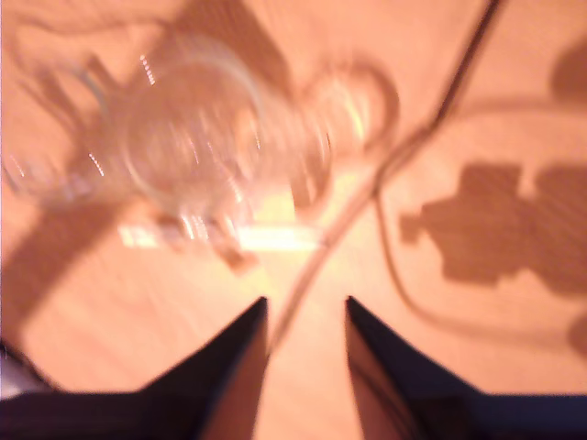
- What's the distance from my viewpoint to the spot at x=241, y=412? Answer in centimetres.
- Approximately 9.7 centimetres.
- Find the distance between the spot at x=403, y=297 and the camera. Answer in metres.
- Somewhere near 0.250 metres.
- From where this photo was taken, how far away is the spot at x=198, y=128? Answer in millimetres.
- Close to 284 millimetres.
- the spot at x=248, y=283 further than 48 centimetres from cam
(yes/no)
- No
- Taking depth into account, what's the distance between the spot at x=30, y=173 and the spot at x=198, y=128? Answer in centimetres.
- roughly 15.4 centimetres
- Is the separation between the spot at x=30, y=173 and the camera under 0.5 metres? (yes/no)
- Yes
